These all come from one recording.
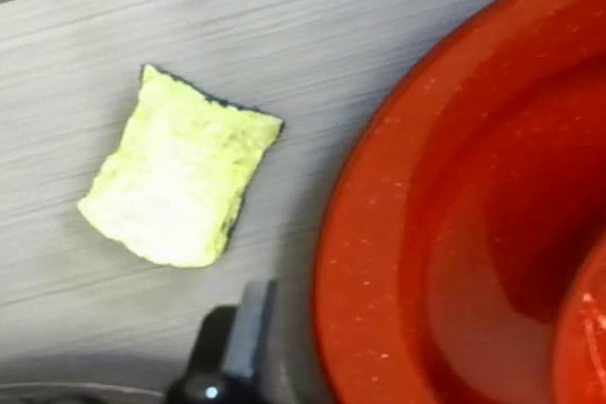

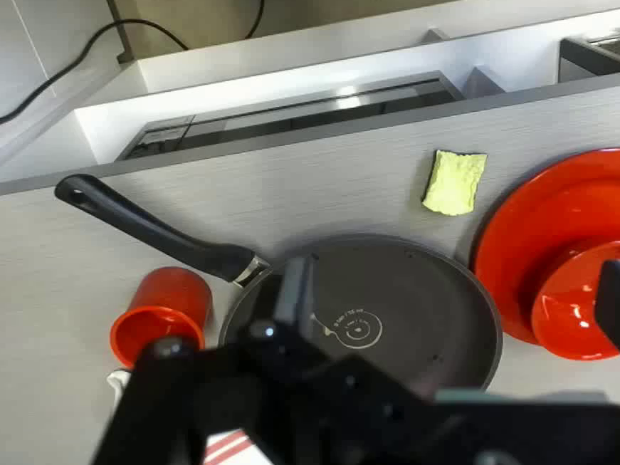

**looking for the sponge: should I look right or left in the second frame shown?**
right

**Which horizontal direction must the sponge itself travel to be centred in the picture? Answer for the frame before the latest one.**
right

